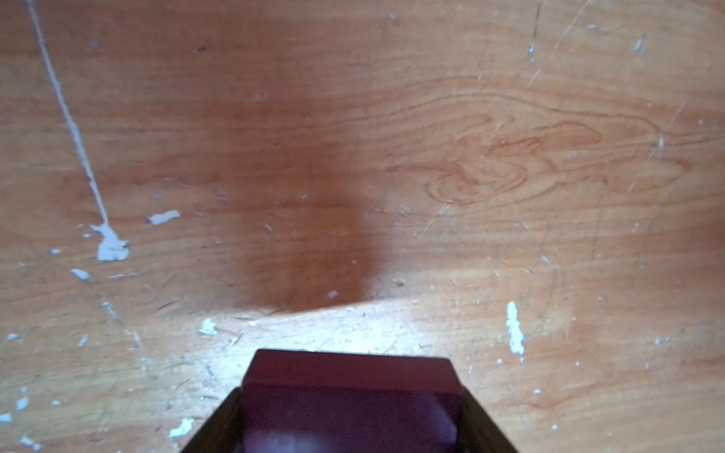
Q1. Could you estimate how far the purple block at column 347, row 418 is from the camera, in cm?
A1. It's 8.0 cm away.

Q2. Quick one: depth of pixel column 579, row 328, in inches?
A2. Approximately 6.2 in.

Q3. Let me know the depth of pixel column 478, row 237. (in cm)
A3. Its depth is about 13.5 cm.

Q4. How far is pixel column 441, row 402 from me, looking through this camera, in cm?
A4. Pixel column 441, row 402 sits about 8.2 cm away.

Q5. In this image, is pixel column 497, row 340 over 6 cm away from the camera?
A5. Yep.

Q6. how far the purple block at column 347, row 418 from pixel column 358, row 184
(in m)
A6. Roughly 0.074 m in a straight line.

